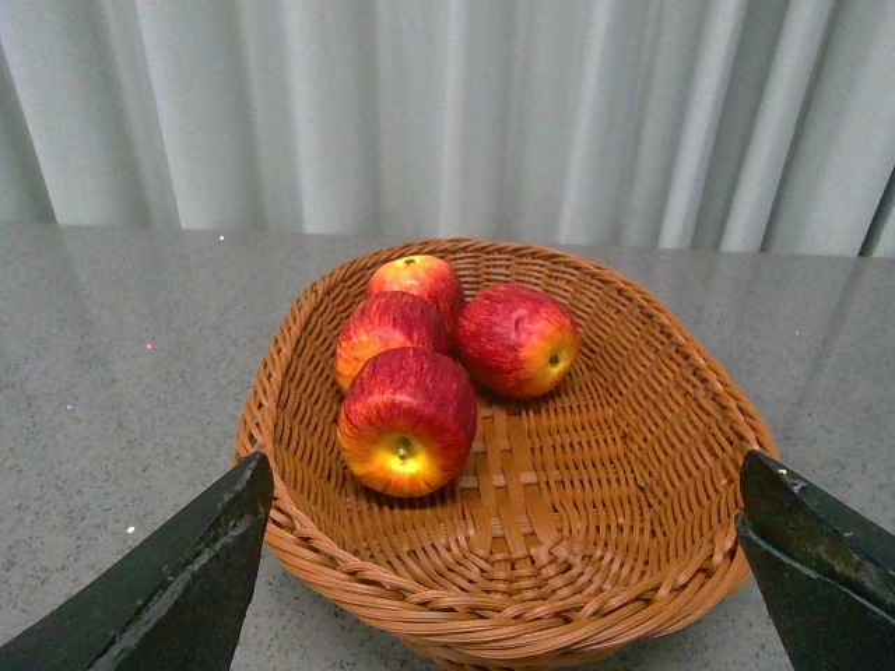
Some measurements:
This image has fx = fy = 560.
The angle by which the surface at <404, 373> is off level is 7°.
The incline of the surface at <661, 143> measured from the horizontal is 90°.
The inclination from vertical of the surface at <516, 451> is 88°.
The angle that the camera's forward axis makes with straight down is 61°.
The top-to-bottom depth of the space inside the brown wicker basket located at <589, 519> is 6.0 centimetres.
